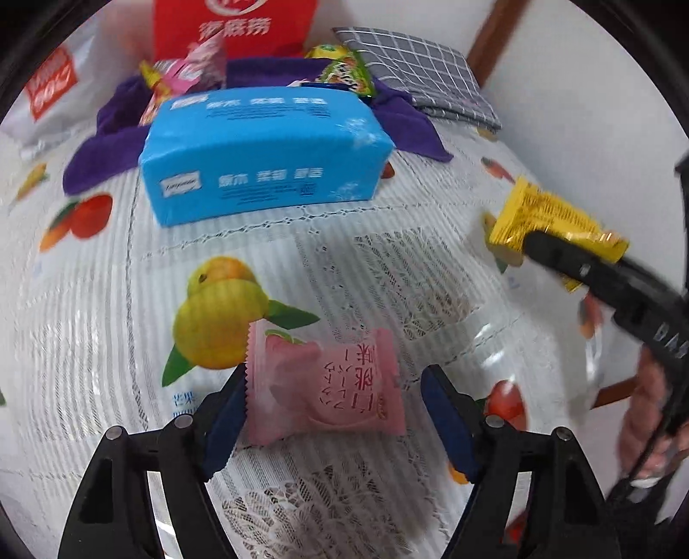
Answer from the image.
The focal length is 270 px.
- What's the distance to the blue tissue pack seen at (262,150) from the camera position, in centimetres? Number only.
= 12.4
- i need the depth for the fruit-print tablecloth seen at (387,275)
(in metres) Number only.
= 0.164
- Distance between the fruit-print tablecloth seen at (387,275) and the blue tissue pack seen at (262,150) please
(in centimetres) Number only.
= 10.6
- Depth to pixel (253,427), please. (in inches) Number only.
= 3.9
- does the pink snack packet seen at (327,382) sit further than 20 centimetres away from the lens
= No
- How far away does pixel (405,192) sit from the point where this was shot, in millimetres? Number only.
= 210
